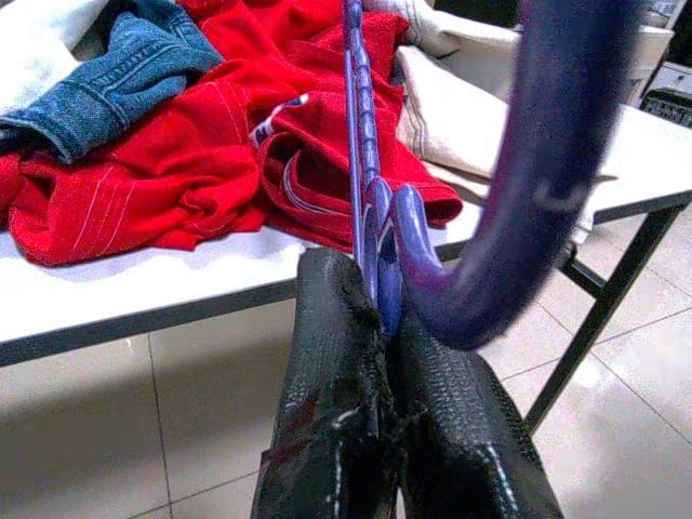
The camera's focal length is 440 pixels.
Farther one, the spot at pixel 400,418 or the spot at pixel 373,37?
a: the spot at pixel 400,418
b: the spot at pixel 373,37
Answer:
b
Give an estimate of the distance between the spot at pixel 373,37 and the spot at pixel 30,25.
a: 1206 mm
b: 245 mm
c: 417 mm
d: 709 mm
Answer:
b
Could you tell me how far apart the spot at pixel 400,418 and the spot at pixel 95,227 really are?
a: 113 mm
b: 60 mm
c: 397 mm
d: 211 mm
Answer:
d
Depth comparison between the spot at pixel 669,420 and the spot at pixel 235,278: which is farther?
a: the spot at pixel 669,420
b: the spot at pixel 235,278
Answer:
a
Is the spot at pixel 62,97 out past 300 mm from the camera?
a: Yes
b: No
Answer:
b
